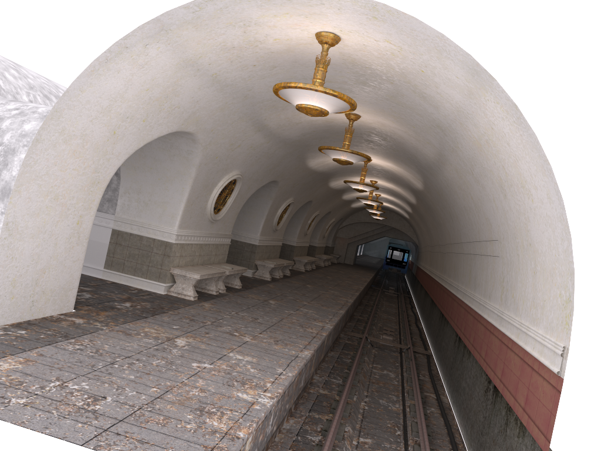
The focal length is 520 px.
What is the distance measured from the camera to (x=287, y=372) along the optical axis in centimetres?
631

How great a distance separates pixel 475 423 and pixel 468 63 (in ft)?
18.0

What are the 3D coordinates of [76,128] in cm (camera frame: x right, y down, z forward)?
(-254, -110, 590)

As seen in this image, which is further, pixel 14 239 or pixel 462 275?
pixel 462 275

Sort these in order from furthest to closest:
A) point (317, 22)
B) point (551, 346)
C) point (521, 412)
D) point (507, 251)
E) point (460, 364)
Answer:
point (460, 364) > point (507, 251) > point (317, 22) > point (521, 412) > point (551, 346)

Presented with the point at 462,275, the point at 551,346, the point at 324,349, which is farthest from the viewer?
the point at 462,275

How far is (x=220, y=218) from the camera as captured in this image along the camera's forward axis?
11.5 meters

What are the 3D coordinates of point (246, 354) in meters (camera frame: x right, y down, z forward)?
(-0.70, 1.67, 6.74)

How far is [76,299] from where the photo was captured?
25.5 ft

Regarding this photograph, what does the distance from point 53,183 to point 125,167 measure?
12.6ft

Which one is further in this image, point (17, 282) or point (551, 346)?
point (17, 282)

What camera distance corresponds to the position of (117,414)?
4.12 meters

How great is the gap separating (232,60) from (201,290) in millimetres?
5620

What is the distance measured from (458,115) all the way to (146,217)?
6063mm

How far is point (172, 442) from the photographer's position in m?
3.84

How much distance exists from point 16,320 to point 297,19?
4665 mm

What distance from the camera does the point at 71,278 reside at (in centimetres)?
682

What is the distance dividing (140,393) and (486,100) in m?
4.31

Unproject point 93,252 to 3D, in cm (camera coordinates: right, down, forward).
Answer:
(-397, 51, 999)

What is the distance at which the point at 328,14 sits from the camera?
5492 millimetres

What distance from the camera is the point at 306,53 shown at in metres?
6.74

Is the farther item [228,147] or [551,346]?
[228,147]

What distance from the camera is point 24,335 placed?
18.2ft
